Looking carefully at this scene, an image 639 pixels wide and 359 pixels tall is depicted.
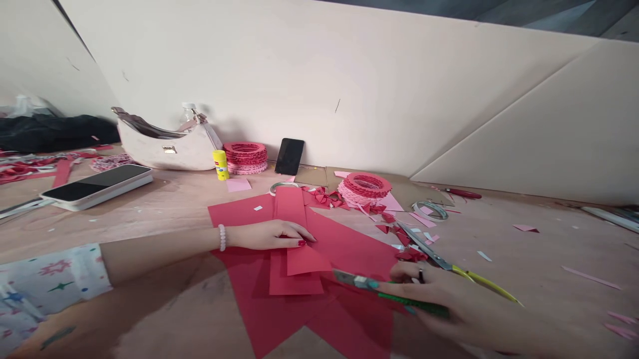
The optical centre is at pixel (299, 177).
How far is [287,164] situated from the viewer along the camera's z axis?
1.735 feet

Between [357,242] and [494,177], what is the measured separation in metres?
0.78

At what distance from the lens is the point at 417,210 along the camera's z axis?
44.3 centimetres

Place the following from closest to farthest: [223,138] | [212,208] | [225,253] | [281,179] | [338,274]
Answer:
[338,274]
[225,253]
[212,208]
[281,179]
[223,138]

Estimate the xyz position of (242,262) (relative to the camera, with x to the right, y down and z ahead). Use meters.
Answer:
(-0.092, 0.182, 0.252)

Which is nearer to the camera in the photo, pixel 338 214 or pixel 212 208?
pixel 212 208

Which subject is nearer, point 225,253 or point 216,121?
point 225,253

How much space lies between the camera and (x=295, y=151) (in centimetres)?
52.5

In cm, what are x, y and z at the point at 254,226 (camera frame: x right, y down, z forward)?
(-7.4, 10.5, 25.4)

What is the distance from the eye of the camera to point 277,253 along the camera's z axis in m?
0.26

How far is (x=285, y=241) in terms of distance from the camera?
0.825 ft

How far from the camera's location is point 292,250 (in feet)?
0.86

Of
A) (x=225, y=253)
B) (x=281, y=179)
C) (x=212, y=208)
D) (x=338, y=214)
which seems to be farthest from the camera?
(x=281, y=179)

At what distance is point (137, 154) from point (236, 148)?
0.26 metres

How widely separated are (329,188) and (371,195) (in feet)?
0.42

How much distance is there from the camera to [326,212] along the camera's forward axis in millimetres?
389

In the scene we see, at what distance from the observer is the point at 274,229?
0.26 m

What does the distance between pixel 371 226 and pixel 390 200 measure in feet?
0.52

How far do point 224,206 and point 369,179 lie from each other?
410 mm

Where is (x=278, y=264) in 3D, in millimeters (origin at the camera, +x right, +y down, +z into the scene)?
(-33, 178, 241)

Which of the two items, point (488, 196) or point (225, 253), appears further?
point (488, 196)

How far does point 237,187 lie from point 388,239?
0.40m

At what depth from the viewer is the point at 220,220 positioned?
32.6 centimetres
